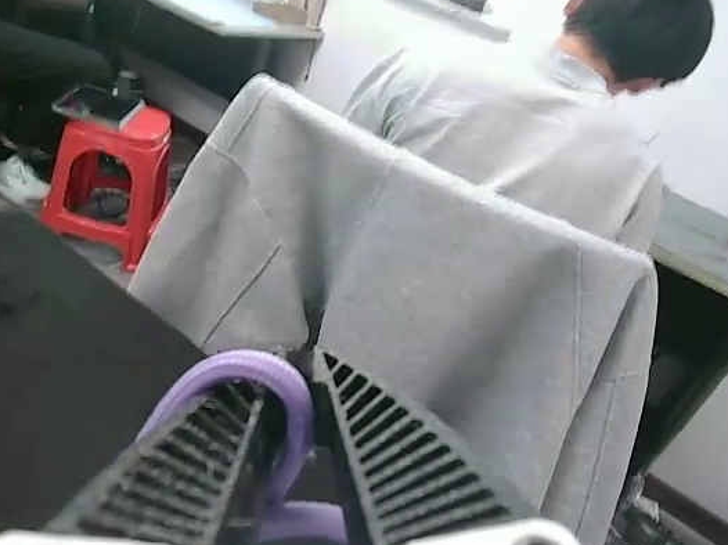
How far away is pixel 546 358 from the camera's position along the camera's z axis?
0.643 metres

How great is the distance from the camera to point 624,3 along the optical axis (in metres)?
0.879

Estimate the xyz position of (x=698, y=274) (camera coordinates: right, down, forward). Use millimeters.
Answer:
(744, 4, 1428)

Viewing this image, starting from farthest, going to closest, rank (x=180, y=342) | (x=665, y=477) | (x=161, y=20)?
(x=161, y=20) > (x=665, y=477) > (x=180, y=342)

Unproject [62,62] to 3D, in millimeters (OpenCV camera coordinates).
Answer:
(-888, -619, 1792)

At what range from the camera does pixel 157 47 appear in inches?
93.56

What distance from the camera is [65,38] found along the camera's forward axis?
1.985m

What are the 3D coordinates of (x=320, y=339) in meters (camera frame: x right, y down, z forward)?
(-0.050, 0.077, 0.720)

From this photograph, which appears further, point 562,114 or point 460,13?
point 460,13

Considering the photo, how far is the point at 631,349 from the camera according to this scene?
2.073 ft

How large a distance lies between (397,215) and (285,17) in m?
1.976

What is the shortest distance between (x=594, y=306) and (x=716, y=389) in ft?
4.060

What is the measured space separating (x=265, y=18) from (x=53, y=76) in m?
0.802

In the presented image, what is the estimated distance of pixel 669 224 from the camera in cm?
161.0

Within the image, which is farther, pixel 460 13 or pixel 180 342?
pixel 460 13

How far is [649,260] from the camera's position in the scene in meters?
0.615

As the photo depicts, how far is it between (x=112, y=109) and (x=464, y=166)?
131.7 centimetres

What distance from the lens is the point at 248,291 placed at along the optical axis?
0.734 meters

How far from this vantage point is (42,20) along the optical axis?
6.123 ft

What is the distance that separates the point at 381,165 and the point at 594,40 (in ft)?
1.610

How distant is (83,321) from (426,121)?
485mm

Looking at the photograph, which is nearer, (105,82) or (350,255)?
(350,255)

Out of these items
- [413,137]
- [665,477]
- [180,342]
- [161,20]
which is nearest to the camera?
[180,342]
